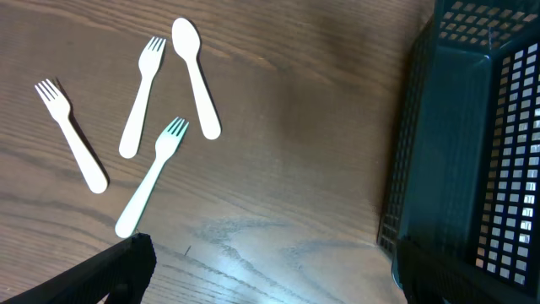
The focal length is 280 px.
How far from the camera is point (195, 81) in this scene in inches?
13.62

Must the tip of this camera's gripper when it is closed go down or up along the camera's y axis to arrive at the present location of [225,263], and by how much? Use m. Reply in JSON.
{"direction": "down", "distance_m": 0.097}

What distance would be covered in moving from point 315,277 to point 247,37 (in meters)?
0.307

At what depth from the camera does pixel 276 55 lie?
35.0cm

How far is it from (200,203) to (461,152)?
320mm

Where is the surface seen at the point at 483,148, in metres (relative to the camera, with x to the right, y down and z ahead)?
(0.251, -0.005, 0.321)

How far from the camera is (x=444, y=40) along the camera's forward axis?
12.95 inches

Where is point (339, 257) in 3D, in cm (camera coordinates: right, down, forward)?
(7.9, 12.2, 32.1)

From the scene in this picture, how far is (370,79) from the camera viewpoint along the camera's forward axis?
34.3 cm

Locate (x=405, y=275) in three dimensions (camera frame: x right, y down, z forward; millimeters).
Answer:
(44, 41, 90)

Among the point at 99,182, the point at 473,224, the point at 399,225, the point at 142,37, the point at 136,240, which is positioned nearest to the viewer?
the point at 136,240

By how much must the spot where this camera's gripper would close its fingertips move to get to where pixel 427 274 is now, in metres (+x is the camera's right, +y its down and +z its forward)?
(0.045, 0.001, -0.018)

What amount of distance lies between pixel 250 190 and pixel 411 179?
0.576ft

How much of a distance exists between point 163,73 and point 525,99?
410 millimetres

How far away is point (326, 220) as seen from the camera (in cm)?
32.5

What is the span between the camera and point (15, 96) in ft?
1.161

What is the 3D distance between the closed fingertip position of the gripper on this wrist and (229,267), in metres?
0.254

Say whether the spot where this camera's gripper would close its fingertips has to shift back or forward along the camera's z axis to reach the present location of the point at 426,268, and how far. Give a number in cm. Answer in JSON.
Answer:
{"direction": "back", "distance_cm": 1.7}

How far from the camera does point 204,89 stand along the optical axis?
1.130 feet

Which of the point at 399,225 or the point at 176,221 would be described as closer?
the point at 399,225

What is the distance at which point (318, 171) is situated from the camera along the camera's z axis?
33.2 cm

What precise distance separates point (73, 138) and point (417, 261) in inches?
15.54

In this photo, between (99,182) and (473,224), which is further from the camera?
(99,182)

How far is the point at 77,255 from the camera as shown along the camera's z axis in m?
0.330

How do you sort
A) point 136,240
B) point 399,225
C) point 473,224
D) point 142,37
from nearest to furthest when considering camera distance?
point 136,240, point 399,225, point 473,224, point 142,37

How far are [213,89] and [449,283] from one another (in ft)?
1.059

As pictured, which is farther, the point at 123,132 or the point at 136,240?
the point at 123,132
